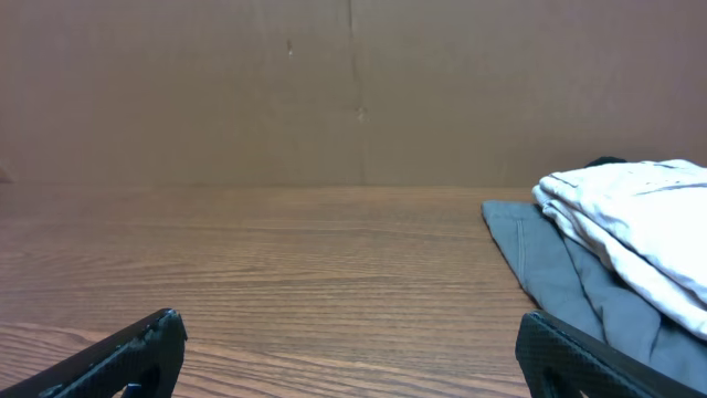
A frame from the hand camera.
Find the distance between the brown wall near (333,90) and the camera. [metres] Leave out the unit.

0.58

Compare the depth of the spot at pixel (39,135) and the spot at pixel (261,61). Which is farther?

spot at pixel (39,135)

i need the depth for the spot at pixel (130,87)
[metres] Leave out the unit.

0.64

